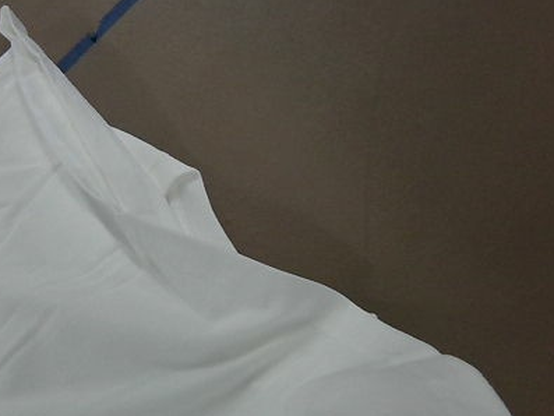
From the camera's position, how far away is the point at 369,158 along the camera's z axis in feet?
1.253

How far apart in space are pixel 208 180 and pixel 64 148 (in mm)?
99

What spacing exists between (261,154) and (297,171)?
25 mm

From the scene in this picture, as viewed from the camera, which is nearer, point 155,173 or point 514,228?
point 514,228

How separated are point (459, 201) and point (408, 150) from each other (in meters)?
0.042

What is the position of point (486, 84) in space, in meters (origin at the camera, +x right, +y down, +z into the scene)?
(0.121, -0.071, 0.381)

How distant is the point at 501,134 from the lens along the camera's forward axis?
1.219ft

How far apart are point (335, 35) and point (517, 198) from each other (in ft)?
0.484

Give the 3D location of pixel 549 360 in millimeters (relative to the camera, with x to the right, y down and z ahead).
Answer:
(140, 79, 337)

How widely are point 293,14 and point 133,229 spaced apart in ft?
0.560

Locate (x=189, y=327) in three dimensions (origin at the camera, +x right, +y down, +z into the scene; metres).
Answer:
(-0.050, 0.068, 0.364)

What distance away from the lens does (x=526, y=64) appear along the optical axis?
37.9 centimetres

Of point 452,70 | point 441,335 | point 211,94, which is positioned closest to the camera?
point 441,335

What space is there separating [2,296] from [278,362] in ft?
0.588

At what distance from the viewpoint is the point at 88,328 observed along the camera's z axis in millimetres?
375

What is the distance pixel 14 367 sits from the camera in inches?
15.07

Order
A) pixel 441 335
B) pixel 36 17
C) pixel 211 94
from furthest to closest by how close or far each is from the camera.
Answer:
pixel 36 17 → pixel 211 94 → pixel 441 335

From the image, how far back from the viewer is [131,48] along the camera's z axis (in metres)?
0.432

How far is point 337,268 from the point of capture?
368mm

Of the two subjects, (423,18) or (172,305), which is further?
(423,18)

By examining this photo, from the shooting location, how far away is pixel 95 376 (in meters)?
0.368

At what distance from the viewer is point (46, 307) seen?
0.387 metres

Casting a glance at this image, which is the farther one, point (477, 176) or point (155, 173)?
point (155, 173)
